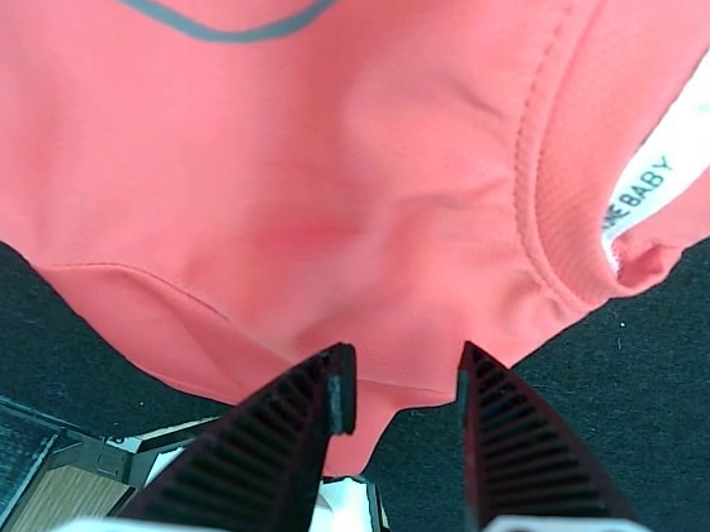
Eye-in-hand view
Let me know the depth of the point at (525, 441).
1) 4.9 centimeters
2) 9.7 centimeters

2

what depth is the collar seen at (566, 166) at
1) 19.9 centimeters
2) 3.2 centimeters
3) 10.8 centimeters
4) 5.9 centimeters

3

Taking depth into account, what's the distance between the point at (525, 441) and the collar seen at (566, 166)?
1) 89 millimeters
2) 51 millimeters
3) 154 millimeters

2

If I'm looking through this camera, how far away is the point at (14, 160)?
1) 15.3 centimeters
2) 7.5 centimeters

1

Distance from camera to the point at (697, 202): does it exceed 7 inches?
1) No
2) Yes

1

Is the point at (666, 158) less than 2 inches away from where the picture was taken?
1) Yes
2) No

2

